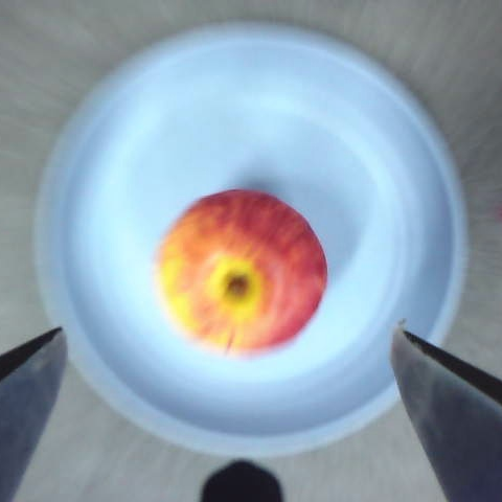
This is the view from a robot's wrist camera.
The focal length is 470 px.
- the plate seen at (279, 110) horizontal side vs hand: right
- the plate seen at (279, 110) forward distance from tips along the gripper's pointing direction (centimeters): 14
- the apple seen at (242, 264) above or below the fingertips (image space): above
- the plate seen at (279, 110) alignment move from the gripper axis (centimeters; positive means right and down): (2, -5)
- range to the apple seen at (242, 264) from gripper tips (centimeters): 5
